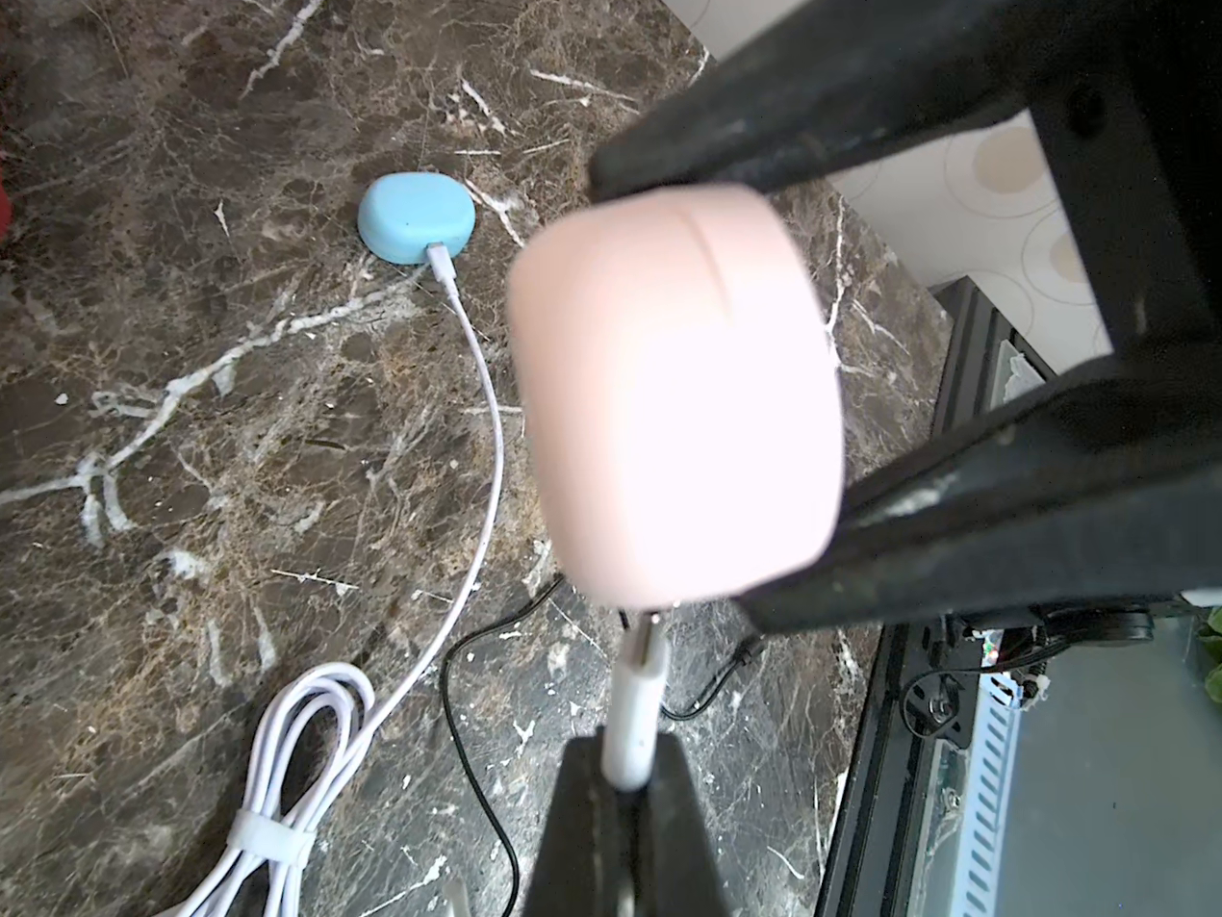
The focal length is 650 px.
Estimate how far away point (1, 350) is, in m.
0.249
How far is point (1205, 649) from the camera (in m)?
0.632
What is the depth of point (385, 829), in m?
0.259
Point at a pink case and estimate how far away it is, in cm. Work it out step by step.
Pixel: (674, 363)
Edge pixels: (526, 422), (835, 367)
Span in pixels = sqrt((835 - 526)**2 + (422 - 367)**2) = 314 px
True span ~ 2.8 cm
Depth = focal length * true span / span in pixels = 650 * 2.8 / 314 = 5.8 cm
